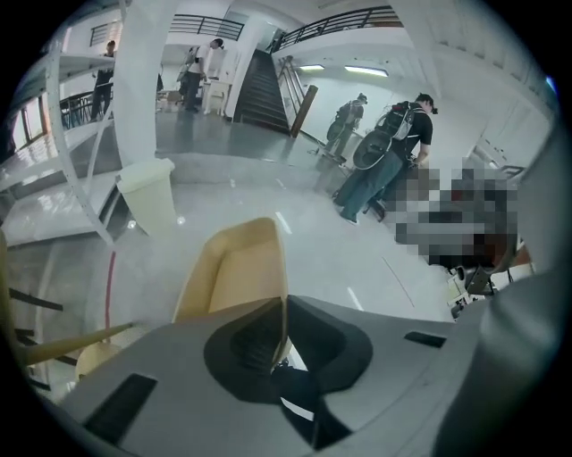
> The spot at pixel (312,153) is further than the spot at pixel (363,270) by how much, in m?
1.13
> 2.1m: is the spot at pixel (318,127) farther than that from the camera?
yes
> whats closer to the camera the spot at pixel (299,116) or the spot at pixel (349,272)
spot at pixel (349,272)
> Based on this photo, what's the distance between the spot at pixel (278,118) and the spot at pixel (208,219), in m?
3.17
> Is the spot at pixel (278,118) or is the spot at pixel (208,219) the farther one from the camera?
spot at pixel (278,118)
